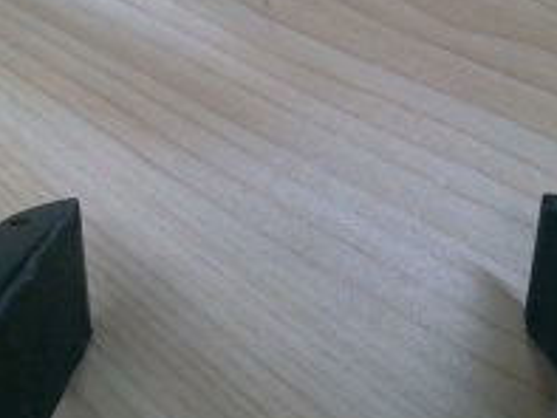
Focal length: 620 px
Query: Depth to point <487, 224>, please. (in cm) Tell me briefly.
Result: 11.8 centimeters.
Query: Depth reading at point <270, 393>? (in cm) Tell me briefly.
Result: 10.2 centimeters.
Query: How far is point <504, 55> from me, looking through this camera? (in cm) Tell me briefly.
Result: Approximately 13.8 centimeters.
Query: Depth estimate for point <354, 29>, please. (in cm) Tell me briefly.
Result: Looks like 14.0 centimeters.
Query: Camera-to-point <303, 249> range? (in cm) Tell me briefly.
Result: About 11.4 centimeters from the camera.
Query: Could you work out the distance between point <224, 201> and point <504, 55>? (in cm) Tell me briefly.
Result: roughly 7.2 centimeters
